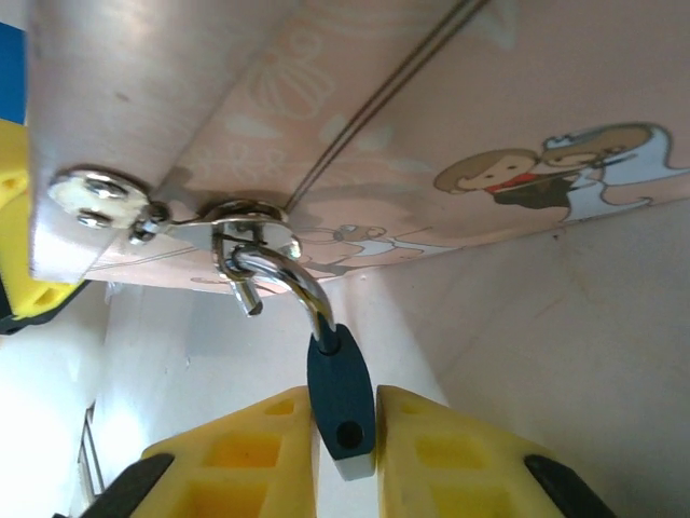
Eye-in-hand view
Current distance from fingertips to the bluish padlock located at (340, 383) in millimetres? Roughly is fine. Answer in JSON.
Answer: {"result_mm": 17}
